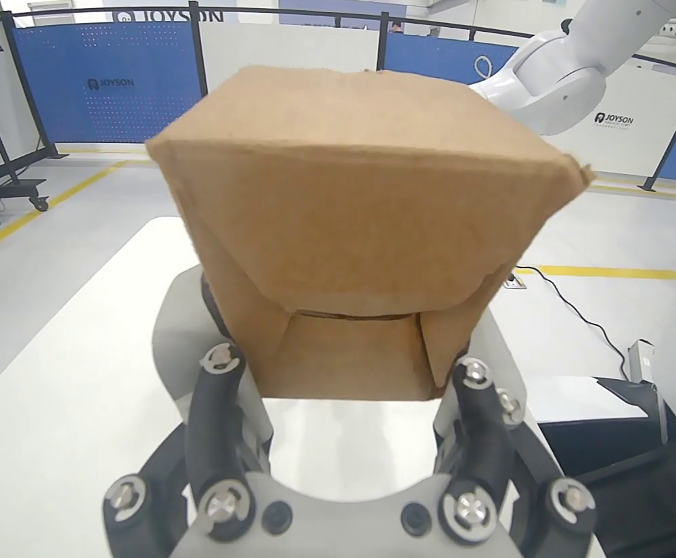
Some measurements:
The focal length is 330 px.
Question: Please give distance of the carton at 356,198 from the spot at pixel 70,182. Measure in m. Reply in plain English.
Answer: approx 3.27 metres

Question: What's the distance to the spot at pixel 216,66 from the camera position, in m? Reply in plain English.
Answer: Roughly 2.63 metres.

Question: Give the 3D distance separating the desk at 37,402 and the spot at pixel 0,160. Measure in m. Reply in plain English.
Answer: It's about 3.32 metres.

